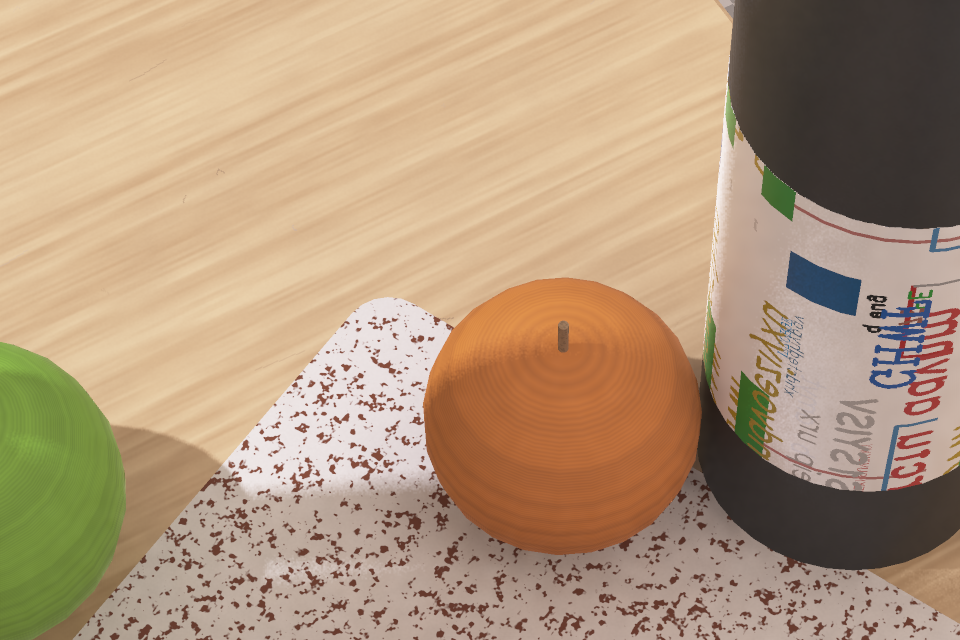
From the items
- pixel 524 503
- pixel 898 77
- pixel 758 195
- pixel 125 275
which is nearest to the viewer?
pixel 898 77

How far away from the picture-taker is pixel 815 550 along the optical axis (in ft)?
2.397

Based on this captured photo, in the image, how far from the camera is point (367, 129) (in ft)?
2.665

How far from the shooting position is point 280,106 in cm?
81.7

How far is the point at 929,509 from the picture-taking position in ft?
2.354

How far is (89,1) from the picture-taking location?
2.749 feet

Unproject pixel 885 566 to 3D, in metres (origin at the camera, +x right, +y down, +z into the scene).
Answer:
(0.101, 0.061, 0.736)

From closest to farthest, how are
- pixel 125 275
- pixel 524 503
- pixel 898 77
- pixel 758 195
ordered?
pixel 898 77
pixel 758 195
pixel 524 503
pixel 125 275

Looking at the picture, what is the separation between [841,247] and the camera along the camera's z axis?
0.621 metres

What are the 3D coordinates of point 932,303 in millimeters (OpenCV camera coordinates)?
(97, -4, 634)

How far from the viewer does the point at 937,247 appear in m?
0.616

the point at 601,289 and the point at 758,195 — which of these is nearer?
the point at 758,195

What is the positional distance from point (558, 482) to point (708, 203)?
0.430ft

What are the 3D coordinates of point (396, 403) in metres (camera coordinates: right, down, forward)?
(-0.022, 0.022, 0.764)

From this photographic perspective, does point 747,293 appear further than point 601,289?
No

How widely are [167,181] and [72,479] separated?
139 millimetres

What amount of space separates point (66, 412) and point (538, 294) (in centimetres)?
11.6

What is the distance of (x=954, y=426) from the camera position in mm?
686

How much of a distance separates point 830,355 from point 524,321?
0.083m

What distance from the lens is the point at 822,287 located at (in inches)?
25.05

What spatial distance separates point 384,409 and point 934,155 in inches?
8.53

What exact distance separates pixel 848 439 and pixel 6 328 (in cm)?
23.2

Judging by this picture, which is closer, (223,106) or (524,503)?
(524,503)
